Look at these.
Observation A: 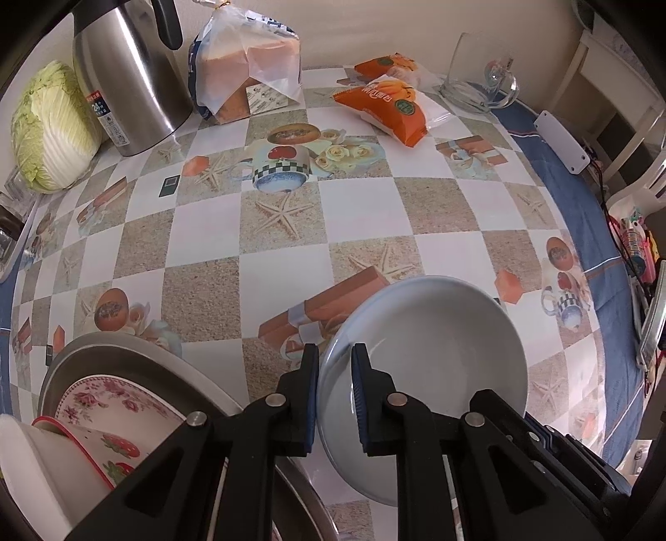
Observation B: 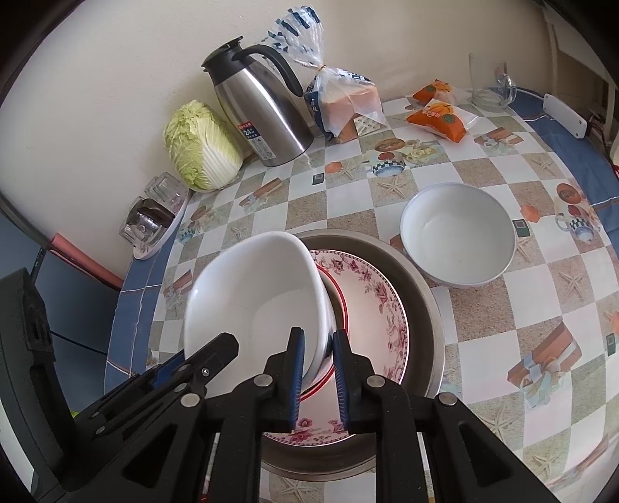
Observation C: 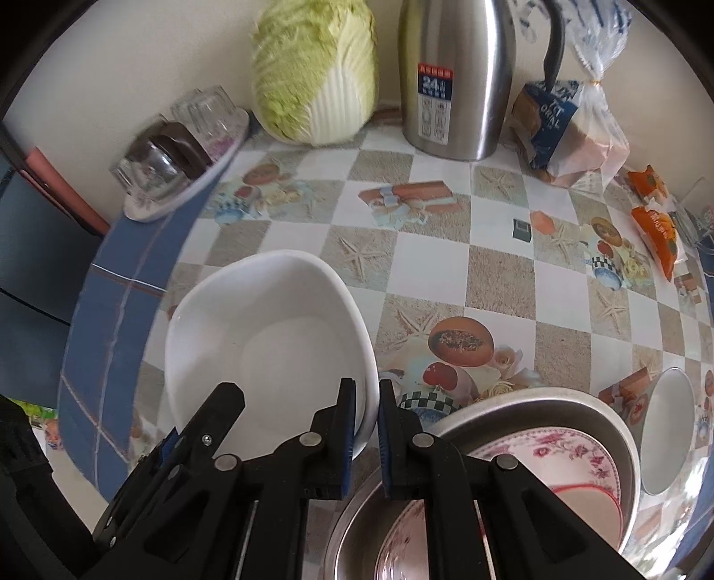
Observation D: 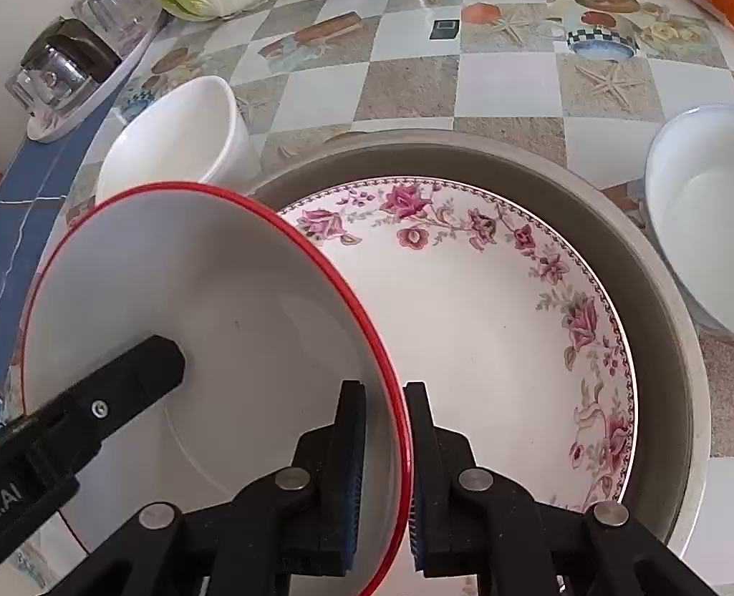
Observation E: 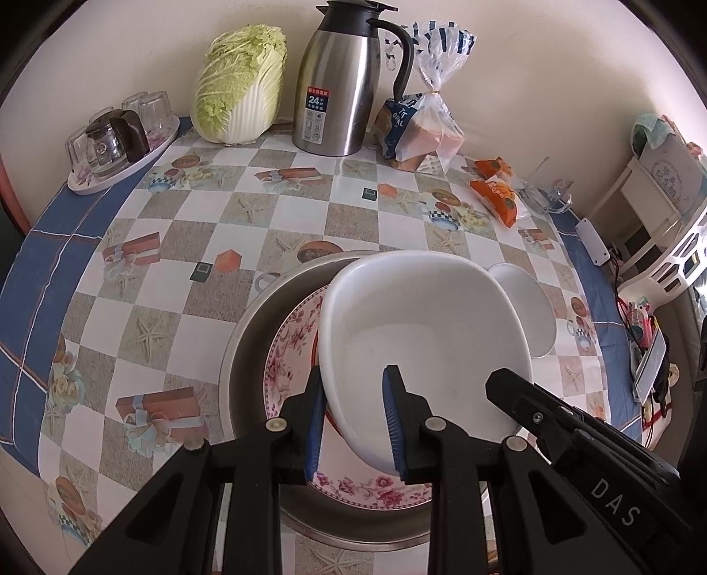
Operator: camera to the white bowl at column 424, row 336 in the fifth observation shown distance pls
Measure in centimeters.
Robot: about 17 cm
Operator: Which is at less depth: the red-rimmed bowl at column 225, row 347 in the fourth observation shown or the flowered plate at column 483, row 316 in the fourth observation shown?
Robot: the red-rimmed bowl
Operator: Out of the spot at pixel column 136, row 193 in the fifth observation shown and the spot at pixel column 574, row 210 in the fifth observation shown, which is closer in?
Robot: the spot at pixel column 136, row 193 in the fifth observation shown
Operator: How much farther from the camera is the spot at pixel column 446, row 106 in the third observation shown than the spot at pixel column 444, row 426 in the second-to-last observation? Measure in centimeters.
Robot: 5 cm
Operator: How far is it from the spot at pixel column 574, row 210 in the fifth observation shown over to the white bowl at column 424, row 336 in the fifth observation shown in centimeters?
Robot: about 79 cm
